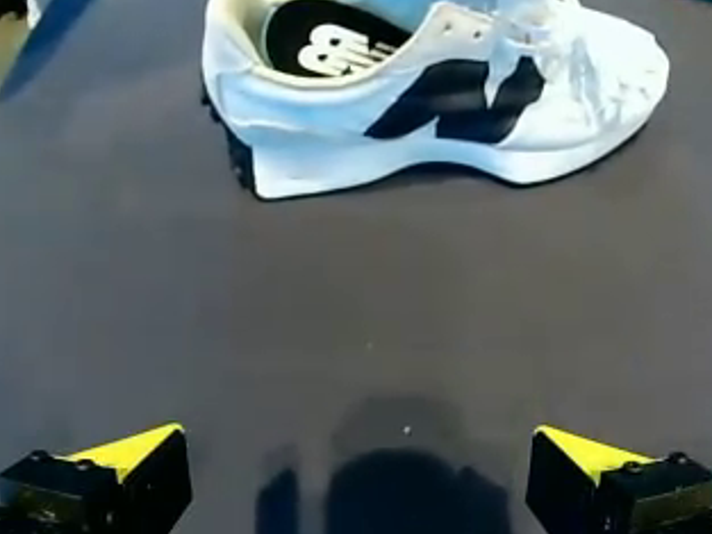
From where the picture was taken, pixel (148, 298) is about eleven inches away.
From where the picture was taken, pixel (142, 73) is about fourteen inches away.
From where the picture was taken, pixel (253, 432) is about nine inches away.
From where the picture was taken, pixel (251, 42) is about eight inches away.
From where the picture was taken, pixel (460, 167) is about eleven inches away.
